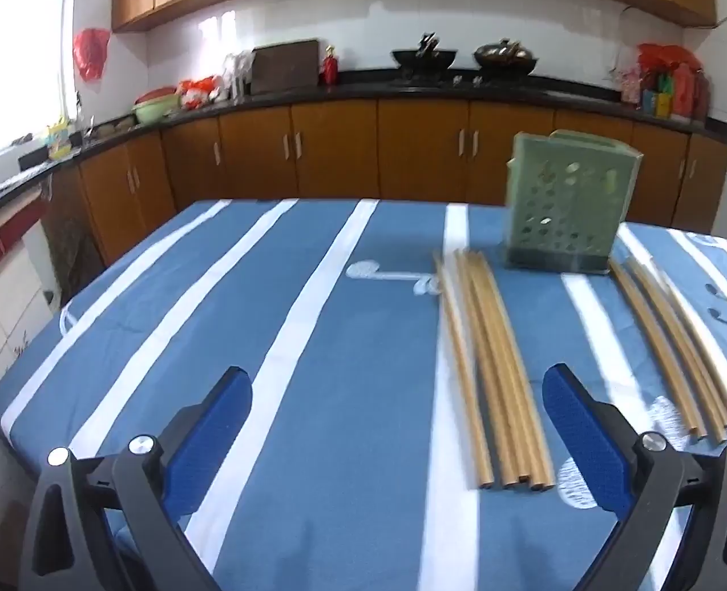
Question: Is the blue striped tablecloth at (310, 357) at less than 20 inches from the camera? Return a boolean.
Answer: True

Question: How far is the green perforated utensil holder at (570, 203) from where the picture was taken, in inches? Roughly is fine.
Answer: The green perforated utensil holder at (570, 203) has a depth from the camera of 12 inches.

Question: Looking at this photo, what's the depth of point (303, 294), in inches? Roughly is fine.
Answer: Point (303, 294) has a depth from the camera of 13 inches.

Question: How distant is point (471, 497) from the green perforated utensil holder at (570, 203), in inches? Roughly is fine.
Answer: In the real scene, the green perforated utensil holder at (570, 203) and point (471, 497) are separated by 11 inches, point to point.

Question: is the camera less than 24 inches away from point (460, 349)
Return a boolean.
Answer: True

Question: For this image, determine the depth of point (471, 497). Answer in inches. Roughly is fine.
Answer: Point (471, 497) sits 6 inches from the camera.

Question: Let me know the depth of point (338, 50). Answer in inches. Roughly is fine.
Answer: Point (338, 50) has a depth from the camera of 64 inches.

